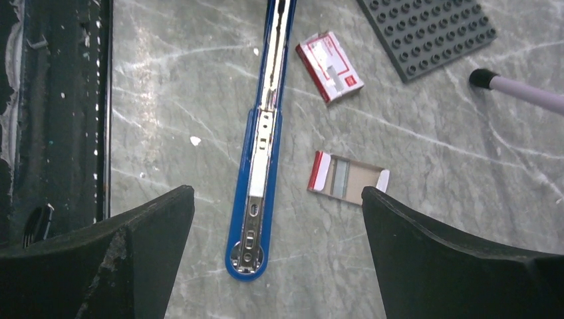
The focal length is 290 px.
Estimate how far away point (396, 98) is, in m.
0.300
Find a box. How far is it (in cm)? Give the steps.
Location: (326, 61)
Opposite edges: (313, 36), (345, 95)
Span in the image = √((345 − 313)² + (95 − 36)²) = 67 px
Real span ≈ 6.7 cm
Distance = focal length × real span / span in the image = 290 × 6.7 / 67 = 29.0 cm
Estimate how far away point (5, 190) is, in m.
0.230
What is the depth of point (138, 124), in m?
0.259
